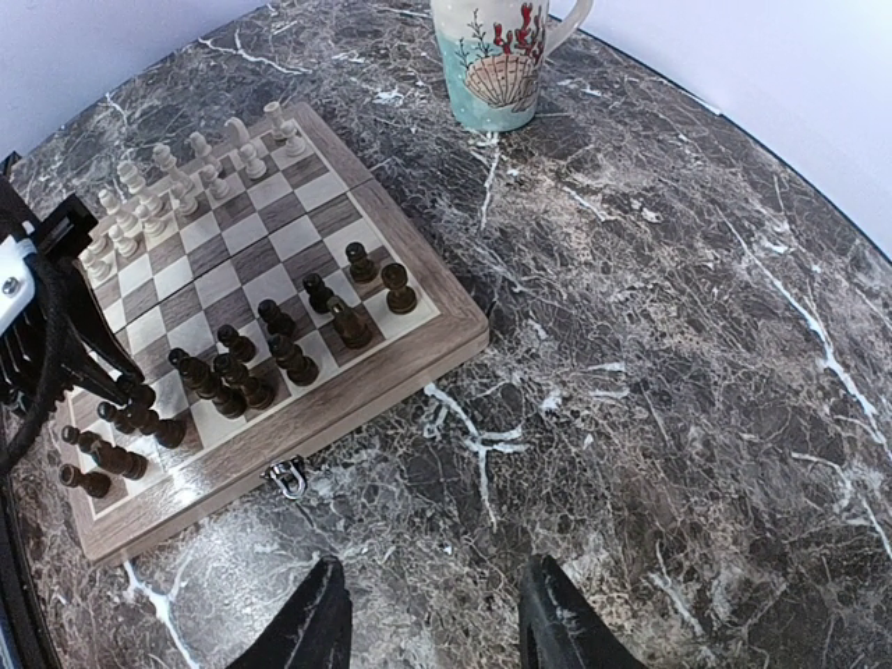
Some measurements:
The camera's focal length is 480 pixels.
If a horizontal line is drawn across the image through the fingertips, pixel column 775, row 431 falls above it.
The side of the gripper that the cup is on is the right.
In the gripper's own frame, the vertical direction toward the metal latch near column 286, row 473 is down.
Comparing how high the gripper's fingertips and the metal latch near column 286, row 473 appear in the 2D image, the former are lower.
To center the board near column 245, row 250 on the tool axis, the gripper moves 13.0 centimetres to the left and 0.7 centimetres up.
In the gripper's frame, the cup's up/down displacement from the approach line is 14.7 centimetres up.
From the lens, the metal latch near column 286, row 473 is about 25.0 centimetres away.
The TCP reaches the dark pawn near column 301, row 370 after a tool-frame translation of 7.1 centimetres to the left, 3.7 centimetres down and 15.5 centimetres forward.
